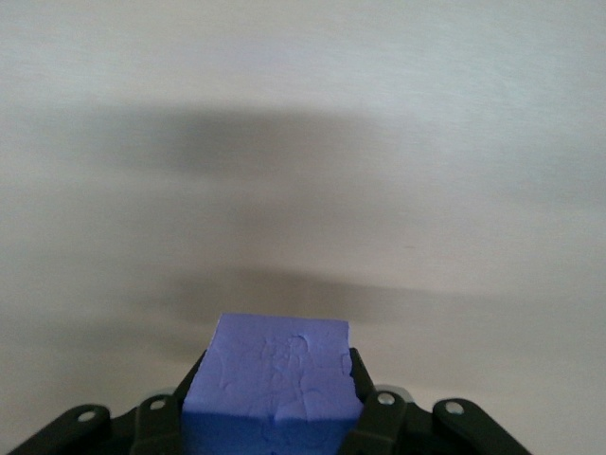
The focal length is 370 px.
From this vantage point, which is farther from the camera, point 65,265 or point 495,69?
point 65,265

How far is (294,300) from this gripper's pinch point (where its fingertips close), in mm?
58

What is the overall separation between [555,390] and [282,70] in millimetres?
246

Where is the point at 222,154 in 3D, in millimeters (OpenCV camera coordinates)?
(-45, -40, 197)

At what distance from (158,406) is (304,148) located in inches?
5.26

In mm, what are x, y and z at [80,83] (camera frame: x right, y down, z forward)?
(-118, -76, 191)

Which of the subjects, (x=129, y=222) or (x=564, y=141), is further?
(x=129, y=222)

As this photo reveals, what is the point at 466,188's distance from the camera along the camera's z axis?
19.1 cm

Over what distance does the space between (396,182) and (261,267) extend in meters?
0.090

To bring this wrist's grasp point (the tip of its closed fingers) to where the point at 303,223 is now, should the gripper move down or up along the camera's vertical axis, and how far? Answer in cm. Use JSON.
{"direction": "up", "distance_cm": 6.3}

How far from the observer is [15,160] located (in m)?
0.207

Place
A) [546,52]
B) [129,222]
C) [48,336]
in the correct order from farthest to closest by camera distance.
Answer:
[48,336] > [129,222] > [546,52]

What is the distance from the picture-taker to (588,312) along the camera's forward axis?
206mm

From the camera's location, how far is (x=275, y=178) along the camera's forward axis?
198mm

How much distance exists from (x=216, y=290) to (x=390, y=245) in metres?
0.106

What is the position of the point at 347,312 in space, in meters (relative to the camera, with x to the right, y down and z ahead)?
(0.025, 0.050, 0.219)

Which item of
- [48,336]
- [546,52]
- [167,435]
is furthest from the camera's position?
[48,336]

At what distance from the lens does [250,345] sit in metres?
0.137

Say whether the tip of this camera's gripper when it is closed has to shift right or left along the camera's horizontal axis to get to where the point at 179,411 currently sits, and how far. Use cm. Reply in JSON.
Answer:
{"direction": "left", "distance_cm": 2.8}

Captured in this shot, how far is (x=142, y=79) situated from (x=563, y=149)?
217 mm

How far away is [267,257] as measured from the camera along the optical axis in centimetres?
21.2

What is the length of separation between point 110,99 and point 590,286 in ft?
0.921

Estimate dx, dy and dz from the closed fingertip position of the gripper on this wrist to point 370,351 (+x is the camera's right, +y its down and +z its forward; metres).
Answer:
(0.051, 0.016, 0.062)

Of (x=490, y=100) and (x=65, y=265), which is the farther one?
(x=65, y=265)

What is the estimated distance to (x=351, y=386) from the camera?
4.70 inches

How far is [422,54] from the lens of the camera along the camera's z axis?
0.571 ft

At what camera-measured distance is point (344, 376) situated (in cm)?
12.3
